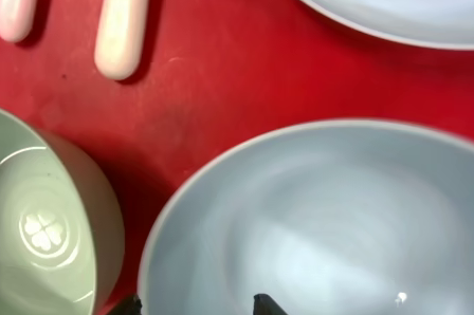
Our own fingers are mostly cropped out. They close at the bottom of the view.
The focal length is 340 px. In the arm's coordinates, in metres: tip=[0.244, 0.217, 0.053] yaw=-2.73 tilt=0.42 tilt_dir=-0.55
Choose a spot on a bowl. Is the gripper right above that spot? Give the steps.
Bowl: pixel (363, 218)
Spot straight below the gripper: (220, 267)
Error right in the image ≈ 0.051 m
Error up in the image ≈ 0.019 m
Image right, in the arm's axes = (cos(yaw), sin(yaw)) = (cos(-2.73), sin(-2.73)) = (-0.916, -0.400)
Image up, in the arm's axes = (-sin(yaw), cos(yaw)) = (0.400, -0.916)
Move = error right × image right + error up × image up = 0.051 × (-0.916, -0.400) + 0.019 × (0.400, -0.916) = (-0.039, -0.038) m
Goal = tip + move = (0.244, 0.217) + (-0.039, -0.038) = (0.205, 0.179) m
Distance to move = √((-0.039)² + (-0.038)²) = 0.054 m
Lined up (within 0.02 m)? 0.054 ≥ 0.02, so no
